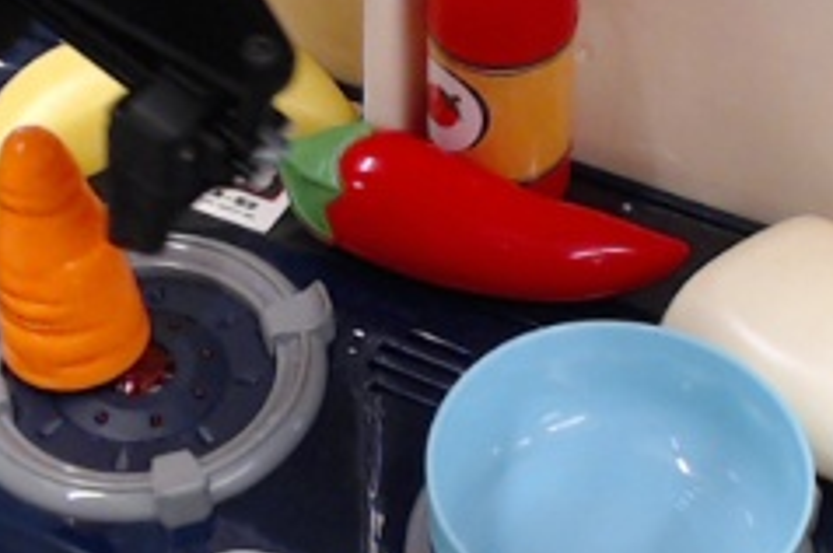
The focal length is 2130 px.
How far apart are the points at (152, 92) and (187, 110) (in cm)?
0.7
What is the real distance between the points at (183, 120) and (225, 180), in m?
0.049
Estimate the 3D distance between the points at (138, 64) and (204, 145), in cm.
1.8
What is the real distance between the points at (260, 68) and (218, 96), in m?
0.018
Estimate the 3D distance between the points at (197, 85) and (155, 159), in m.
0.016
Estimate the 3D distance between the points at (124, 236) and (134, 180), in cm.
2.5
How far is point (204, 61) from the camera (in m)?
0.339
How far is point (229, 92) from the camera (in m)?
0.357
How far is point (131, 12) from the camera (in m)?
0.342
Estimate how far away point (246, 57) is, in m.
0.339
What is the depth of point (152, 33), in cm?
34.1
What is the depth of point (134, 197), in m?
0.374
